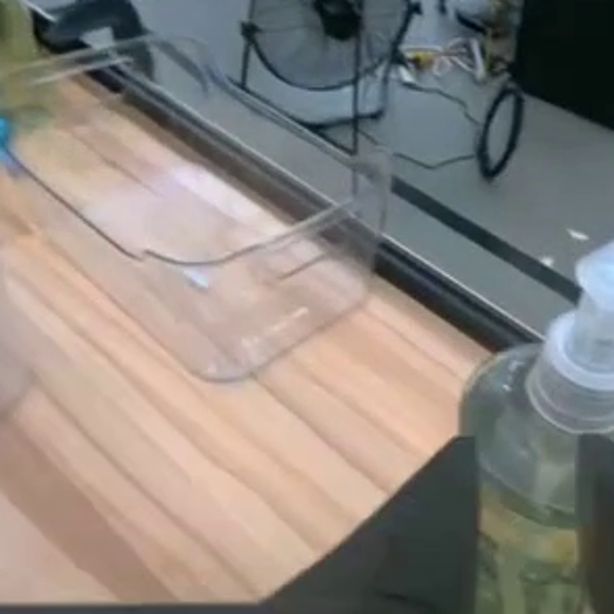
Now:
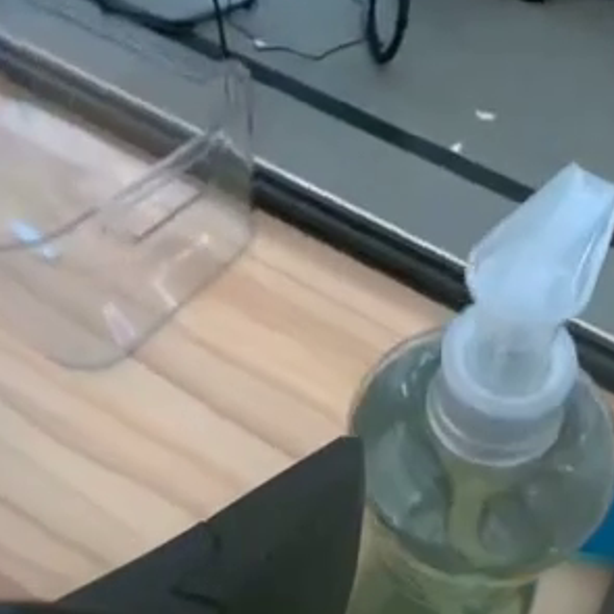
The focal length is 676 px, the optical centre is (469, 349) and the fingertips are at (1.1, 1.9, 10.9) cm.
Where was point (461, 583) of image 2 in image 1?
[532, 548]
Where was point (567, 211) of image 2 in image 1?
out of view
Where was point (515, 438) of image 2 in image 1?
[596, 410]
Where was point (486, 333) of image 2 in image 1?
[582, 324]
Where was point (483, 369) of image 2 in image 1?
[578, 351]
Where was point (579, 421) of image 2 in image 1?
out of view
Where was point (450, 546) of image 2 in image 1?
[540, 496]
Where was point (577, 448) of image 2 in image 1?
out of view
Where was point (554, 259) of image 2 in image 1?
out of view
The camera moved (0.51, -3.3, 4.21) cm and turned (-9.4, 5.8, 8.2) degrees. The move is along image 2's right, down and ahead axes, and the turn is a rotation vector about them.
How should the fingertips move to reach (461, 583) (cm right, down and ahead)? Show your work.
Same point in image 1: (532, 548)
Lens distortion: small
With the camera's turn undone = (532, 548) rotated by (9.4, -5.8, -8.2) degrees = (481, 426)
Disparity in y = 426 - 583 = -157 px
Pixels from centre = 426 - 349 = 77 px
Depth = (focal length * move down - pixels from centre * move ahead) / disparity = (676 * (-3.3) - 77 * 4.21) / (-157) = (-2230.8 - 324.17) / (-157) = -2554.97 / (-157) = 16.3 cm
Right of the camera = (x - centre x) * depth / focal length = (461 - 469) * 16.3 / 676 = -0.2 cm
Down from the camera = (y - centre y) * depth / focal length = (583 - 349) * 16.3 / 676 = 5.6 cm
Offset = (right, down, depth) - fingertips = (-0.2, 5.6, 16.3) - (1.1, 1.9, 10.9) = (-1.3, 3.7, 5.4) cm
Between the fingers? no
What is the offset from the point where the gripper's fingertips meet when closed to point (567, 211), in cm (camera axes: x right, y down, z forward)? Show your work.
Same point in image 1: out of view, so can't triangulate
Depth: about 12.0 cm
Right of the camera = (x - centre x) * depth / focal length = (567 - 469) * 12.0 / 676 = 1.7 cm
Down from the camera = (y - centre y) * depth / focal length = (211 - 349) * 12.0 / 676 = -2.4 cm
Offset = (right, down, depth) - fingertips = (1.7, -2.4, 12.0) - (1.1, 1.9, 10.9) = (0.6, -4.3, 1.1) cm
Between the fingers? no
